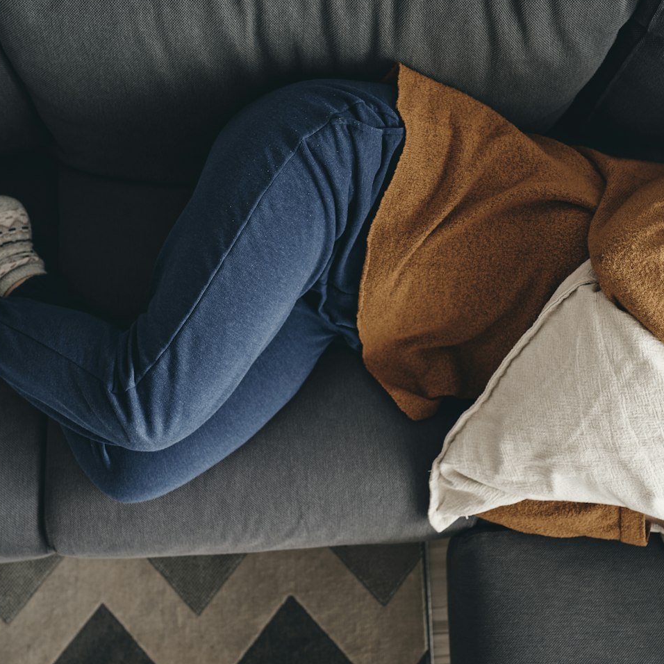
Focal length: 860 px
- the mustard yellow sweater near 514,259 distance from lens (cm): 105
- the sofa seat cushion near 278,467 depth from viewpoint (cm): 114
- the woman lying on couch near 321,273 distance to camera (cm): 105
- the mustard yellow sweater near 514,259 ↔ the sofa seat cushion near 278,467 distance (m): 0.41
